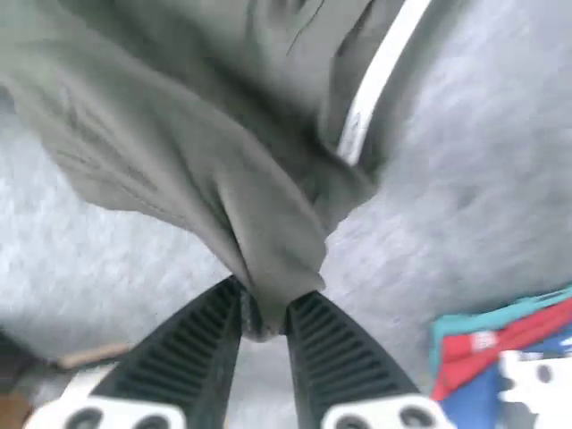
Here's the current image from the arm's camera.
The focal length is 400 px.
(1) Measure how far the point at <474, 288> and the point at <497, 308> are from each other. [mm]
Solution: 23 mm
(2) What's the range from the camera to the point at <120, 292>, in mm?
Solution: 248 mm
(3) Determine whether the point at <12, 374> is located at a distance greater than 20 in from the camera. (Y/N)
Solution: N
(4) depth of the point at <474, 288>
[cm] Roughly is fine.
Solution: 25 cm
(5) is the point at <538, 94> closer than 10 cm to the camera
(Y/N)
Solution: N
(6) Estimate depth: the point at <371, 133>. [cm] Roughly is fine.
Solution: 21 cm
